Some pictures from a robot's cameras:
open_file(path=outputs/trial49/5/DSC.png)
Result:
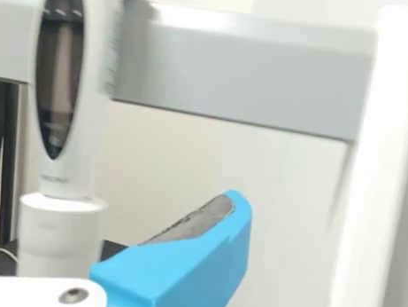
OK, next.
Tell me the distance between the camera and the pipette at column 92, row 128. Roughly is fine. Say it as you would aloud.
Sixteen centimetres.
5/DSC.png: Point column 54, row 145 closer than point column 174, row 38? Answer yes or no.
Yes.
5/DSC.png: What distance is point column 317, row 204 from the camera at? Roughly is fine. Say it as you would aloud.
Twenty-seven centimetres.
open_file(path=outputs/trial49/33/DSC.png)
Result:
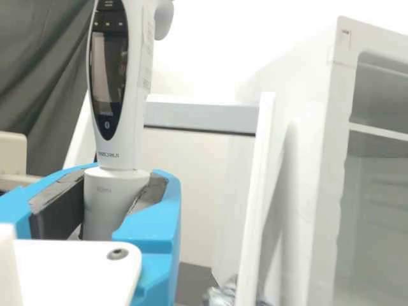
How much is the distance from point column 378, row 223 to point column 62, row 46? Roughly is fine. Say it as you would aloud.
One hundred eighteen centimetres.
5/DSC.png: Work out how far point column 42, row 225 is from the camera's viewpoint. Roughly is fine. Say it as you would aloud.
Sixteen centimetres.
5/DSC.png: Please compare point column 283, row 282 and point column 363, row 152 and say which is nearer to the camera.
Point column 363, row 152.
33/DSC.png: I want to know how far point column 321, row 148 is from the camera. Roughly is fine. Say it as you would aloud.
Thirty-two centimetres.
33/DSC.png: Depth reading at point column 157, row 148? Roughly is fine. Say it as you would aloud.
One hundred twenty-three centimetres.
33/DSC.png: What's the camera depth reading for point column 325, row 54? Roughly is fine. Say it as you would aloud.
Thirty-four centimetres.
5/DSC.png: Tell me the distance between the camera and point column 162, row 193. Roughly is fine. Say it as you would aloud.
One hundred two centimetres.
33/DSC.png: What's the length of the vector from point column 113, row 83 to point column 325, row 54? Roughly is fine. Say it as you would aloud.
Thirty-one centimetres.
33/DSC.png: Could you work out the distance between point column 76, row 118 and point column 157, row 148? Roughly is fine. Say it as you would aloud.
Thirty-six centimetres.
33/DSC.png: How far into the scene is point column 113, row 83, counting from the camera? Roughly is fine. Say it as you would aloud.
Eleven centimetres.
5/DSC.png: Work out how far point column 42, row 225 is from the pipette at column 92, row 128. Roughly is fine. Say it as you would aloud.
Four centimetres.
